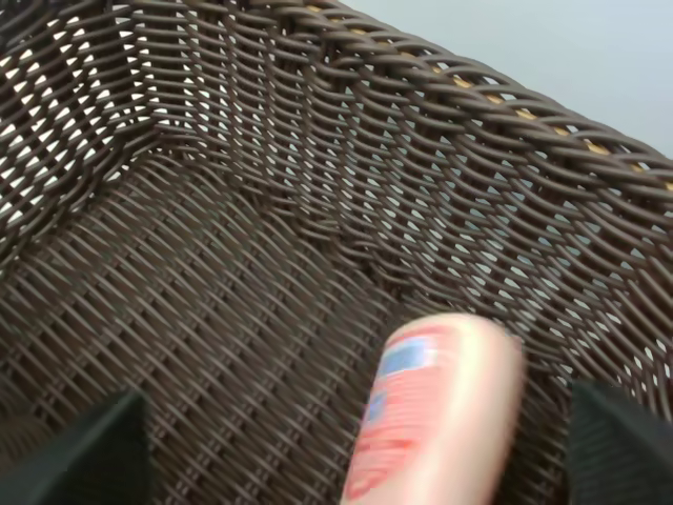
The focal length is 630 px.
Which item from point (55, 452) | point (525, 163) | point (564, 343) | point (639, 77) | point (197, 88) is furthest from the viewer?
point (639, 77)

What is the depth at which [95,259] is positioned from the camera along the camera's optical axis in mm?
285

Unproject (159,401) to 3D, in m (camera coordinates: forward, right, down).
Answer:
(0.255, -0.070, 0.058)

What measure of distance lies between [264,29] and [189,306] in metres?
0.119

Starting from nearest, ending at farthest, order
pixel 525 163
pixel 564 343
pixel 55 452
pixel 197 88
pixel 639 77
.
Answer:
pixel 55 452 → pixel 525 163 → pixel 564 343 → pixel 197 88 → pixel 639 77

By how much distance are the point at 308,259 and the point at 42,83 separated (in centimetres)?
13.1

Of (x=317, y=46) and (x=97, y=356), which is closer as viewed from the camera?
(x=317, y=46)

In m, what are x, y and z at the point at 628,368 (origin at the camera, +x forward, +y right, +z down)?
(0.230, 0.105, 0.040)

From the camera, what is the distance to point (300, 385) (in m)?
0.262

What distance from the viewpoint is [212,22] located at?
25.8 centimetres

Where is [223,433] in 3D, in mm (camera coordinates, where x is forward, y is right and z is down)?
(251, -44, 70)

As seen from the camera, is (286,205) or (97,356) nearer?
(97,356)

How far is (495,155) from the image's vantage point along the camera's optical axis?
8.60 inches

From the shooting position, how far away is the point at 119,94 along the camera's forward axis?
0.288 m

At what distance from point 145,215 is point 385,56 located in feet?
0.470

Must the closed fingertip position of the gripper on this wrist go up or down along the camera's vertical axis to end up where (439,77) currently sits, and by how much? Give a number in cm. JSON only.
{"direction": "up", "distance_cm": 9.0}

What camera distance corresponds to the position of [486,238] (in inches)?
9.66

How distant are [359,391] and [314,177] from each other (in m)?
0.093

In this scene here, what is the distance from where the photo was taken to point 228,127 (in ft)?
0.955

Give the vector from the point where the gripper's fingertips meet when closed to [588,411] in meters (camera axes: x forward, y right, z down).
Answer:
(-0.011, 0.038, -0.004)

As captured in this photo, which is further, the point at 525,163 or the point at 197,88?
the point at 197,88

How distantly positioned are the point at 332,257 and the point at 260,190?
0.048 m

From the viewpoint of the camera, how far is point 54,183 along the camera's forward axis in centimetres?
28.1

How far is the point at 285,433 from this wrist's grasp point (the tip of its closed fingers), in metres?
0.140

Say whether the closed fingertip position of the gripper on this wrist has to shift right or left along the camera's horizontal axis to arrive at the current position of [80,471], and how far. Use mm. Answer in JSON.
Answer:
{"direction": "left", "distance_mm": 41}

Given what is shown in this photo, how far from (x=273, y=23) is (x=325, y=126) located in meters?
0.043

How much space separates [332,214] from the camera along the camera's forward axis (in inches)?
11.19
